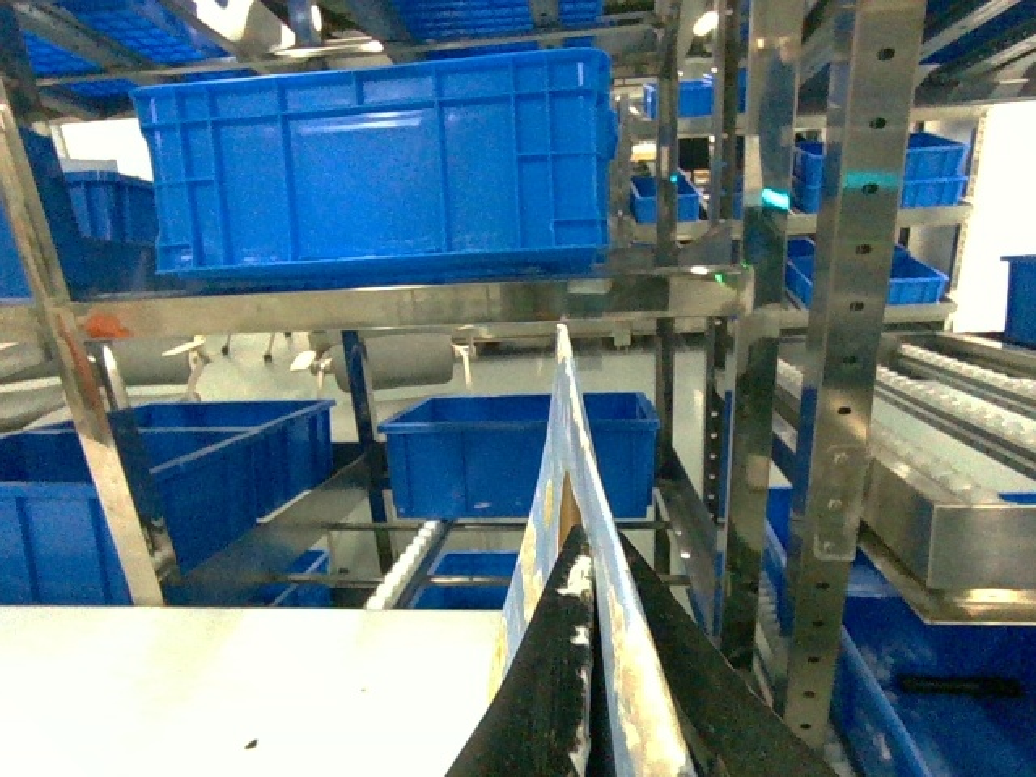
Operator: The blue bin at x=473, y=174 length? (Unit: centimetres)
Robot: 40.4
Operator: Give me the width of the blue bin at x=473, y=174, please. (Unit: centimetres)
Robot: 17.6
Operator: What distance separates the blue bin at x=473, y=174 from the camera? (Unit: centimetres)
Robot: 54.6
